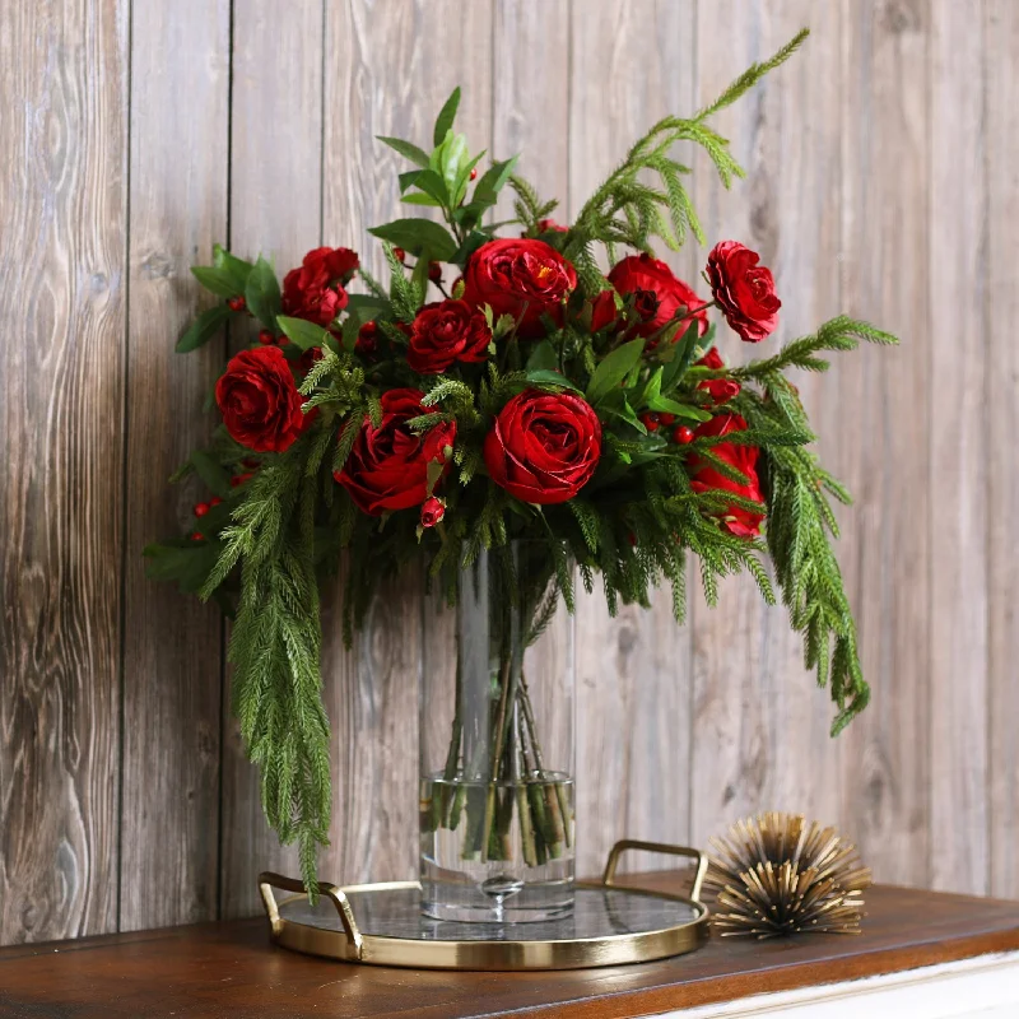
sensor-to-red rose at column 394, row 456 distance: 1.61 metres
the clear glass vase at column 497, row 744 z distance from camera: 1.70 metres
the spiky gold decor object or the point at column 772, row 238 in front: the spiky gold decor object
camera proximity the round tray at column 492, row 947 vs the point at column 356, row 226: the round tray at column 492, row 947
